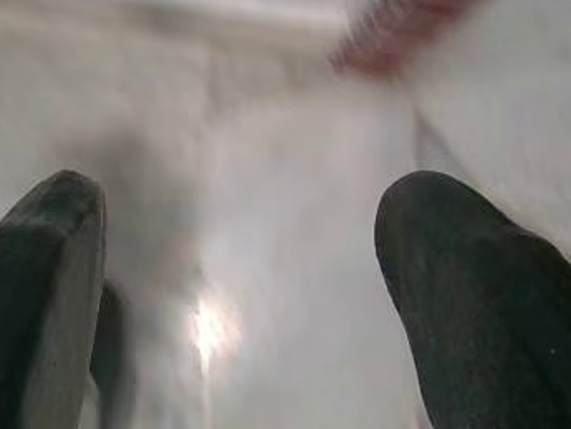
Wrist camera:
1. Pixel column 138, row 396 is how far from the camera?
~63.9cm
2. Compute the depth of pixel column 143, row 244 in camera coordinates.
~65.3cm
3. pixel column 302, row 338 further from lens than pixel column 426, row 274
Yes
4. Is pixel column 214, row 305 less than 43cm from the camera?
No
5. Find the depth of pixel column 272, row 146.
~68.0cm
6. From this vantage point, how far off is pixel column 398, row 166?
~69.8cm
